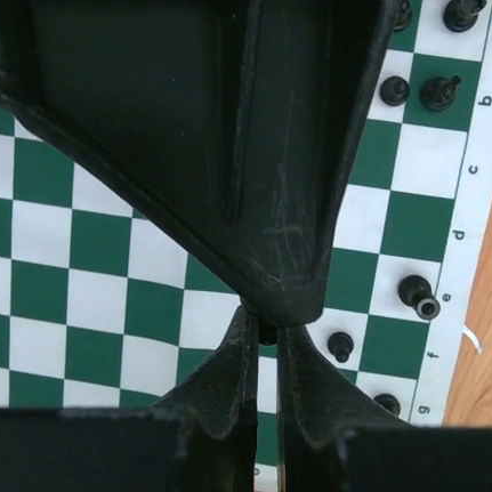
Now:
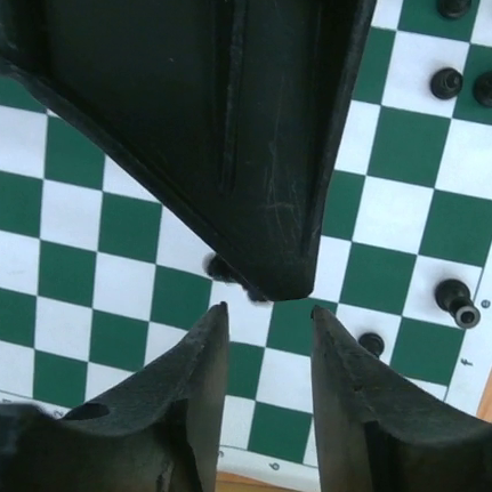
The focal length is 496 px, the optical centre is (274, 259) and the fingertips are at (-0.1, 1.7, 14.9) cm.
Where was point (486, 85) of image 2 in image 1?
[431, 90]
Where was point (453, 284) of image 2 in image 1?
[414, 280]
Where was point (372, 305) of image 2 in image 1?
[339, 305]
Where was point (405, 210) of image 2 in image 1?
[365, 212]
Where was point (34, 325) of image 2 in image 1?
[8, 346]
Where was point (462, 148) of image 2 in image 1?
[414, 151]
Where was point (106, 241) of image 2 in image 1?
[77, 257]
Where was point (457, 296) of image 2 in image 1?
[418, 290]
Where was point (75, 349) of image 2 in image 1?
[51, 367]
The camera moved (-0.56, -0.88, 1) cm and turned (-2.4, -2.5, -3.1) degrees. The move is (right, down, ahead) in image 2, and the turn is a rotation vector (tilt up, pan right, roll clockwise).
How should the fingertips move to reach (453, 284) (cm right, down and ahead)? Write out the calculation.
Match in image 1: (414, 280)
Lens distortion: small
Corrected for the turn = (414, 280) rotated by (2.4, 2.5, 3.1) degrees = (437, 268)
Disparity in x = 437 − 453 = -16 px
Pixels from centre = 437 − 274 = 163 px
Depth = (focal length × move right − pixels from centre × move ahead) / disparity = (496 × (-0.56) − 163 × 1) / (-16) = (-277.76 − 163) / (-16) = -440.76 / (-16) = 27.5 cm
Right of the camera = (x − centre x) × depth / focal length = (453 − 274) × 27.5 / 496 = 9.9 cm
Down from the camera = (y − centre y) × depth / focal length = (284 − 259) × 27.5 / 496 = 1.4 cm
Offset = (right, down, depth) − fingertips = (9.9, 1.4, 27.5) − (-0.1, 1.7, 14.9) = (10.0, -0.3, 12.6) cm
If I closed now, would that point be between the fingertips? no
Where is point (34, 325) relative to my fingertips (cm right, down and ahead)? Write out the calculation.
Match in image 1: (8, 346)
Lens distortion: small
Corrected for the turn = (8, 346) rotated by (2.4, 2.5, 3.1) degrees = (33, 310)
Disparity in y = 310 − 325 = -15 px
Pixels from centre = 310 − 259 = 51 px
Depth = (focal length × move down − pixels from centre × move ahead) / disparity = (496 × (-0.88) − 51 × 1) / (-15) = (-436.48 − 51) / (-15) = -487.48 / (-15) = 32.5 cm
Right of the camera ≈ -15.9 cm
Down from the camera ≈ 4.4 cm
Offset = (right, down, depth) − fingertips = (-15.9, 4.4, 32.5) − (-0.1, 1.7, 14.9) = (-15.8, 2.7, 17.6) cm
If I closed now, would that point be between the fingertips? no
